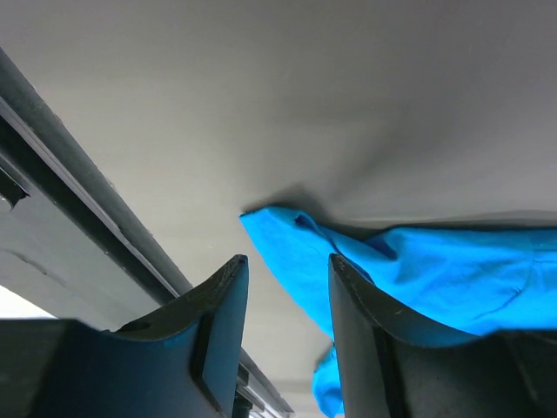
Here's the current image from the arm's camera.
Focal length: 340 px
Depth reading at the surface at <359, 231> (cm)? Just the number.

17.8

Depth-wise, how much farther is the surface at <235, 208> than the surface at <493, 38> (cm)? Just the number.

7.6

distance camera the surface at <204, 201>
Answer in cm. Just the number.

17.1

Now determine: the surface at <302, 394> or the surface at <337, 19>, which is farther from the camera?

surface at <302, 394>

